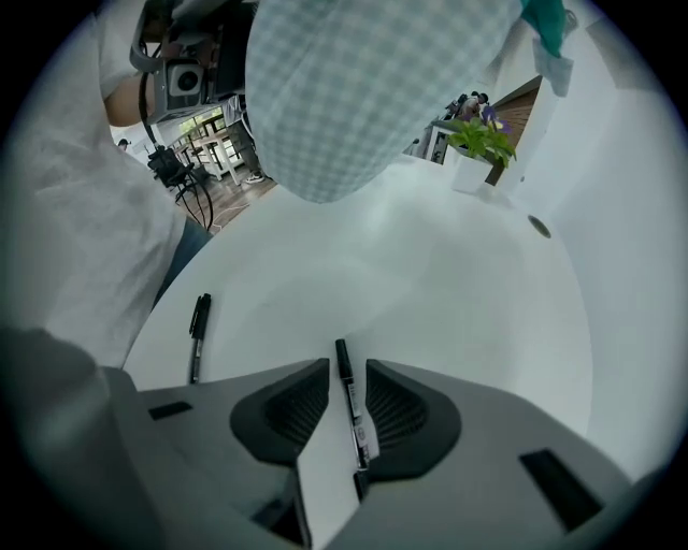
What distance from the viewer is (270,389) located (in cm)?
6.4

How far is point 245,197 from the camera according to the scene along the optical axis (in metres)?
1.50

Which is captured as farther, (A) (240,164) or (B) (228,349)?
(A) (240,164)

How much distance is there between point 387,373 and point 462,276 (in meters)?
0.14

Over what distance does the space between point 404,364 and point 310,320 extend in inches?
3.39

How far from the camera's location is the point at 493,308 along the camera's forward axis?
13.2cm

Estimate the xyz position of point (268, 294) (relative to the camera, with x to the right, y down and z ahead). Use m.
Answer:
(-0.076, 0.017, 0.150)

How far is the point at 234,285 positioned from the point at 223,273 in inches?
1.15

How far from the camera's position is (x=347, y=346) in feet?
0.41

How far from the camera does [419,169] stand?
0.29m

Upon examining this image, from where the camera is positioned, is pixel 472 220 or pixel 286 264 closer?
pixel 286 264

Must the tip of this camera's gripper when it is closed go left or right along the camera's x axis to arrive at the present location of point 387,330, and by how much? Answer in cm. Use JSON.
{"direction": "right", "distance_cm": 4.2}

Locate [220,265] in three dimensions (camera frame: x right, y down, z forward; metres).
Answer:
(-0.155, -0.015, 0.172)

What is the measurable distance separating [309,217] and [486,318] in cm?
23.7

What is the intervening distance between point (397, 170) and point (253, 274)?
0.32 metres

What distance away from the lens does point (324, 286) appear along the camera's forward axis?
0.15 m

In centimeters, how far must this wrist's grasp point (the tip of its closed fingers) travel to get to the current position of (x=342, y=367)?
1.3

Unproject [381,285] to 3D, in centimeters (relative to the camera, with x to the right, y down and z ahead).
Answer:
(3.3, 0.7, 15.2)

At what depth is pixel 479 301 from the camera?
138 mm

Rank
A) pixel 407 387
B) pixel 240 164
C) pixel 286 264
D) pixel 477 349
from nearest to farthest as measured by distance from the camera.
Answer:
1. pixel 407 387
2. pixel 477 349
3. pixel 286 264
4. pixel 240 164

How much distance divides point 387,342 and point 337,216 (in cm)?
16.3

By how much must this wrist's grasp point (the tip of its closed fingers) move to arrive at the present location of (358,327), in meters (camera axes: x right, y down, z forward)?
(0.017, -0.012, 0.026)

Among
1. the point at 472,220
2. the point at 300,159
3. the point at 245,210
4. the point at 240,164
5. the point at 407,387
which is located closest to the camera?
the point at 407,387

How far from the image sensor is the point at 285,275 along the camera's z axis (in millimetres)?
161

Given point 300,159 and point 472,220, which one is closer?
point 300,159

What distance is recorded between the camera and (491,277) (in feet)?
0.50

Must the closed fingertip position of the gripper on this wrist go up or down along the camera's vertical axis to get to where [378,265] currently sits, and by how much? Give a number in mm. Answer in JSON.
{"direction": "up", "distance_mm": 65}
